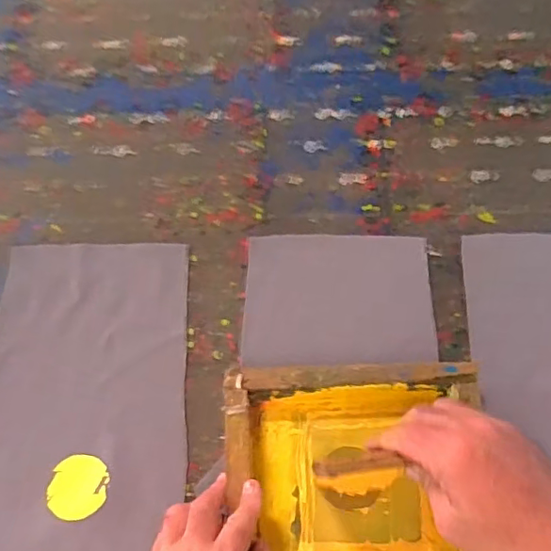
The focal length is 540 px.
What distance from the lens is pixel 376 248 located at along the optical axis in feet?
2.00

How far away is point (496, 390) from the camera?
0.54 m

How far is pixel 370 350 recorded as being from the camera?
560 mm

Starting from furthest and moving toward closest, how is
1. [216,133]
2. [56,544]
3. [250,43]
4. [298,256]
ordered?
[250,43], [216,133], [298,256], [56,544]

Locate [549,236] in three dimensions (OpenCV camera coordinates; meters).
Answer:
(0.303, -0.036, 0.618)

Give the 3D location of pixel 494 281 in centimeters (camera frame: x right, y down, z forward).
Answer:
(23.8, 1.2, 60.1)

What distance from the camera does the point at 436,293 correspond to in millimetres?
597

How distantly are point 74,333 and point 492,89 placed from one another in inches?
23.23

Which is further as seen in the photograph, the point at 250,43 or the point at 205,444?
the point at 250,43

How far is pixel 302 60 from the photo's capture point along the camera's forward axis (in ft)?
2.49

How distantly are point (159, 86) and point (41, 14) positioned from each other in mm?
219

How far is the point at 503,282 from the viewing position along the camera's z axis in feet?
1.97

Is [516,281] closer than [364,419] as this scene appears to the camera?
No

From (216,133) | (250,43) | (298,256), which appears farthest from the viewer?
(250,43)

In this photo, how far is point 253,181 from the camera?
65.0 centimetres

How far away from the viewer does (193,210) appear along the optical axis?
0.64 m

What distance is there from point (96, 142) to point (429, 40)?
44.9 centimetres

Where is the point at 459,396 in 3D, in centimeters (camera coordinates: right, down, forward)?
(17.1, 11.5, 49.3)

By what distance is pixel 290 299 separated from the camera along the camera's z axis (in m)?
0.58

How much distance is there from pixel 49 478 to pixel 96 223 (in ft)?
0.94

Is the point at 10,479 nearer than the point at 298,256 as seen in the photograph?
Yes

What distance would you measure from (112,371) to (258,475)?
0.19 m

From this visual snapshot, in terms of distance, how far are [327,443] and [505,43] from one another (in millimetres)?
582
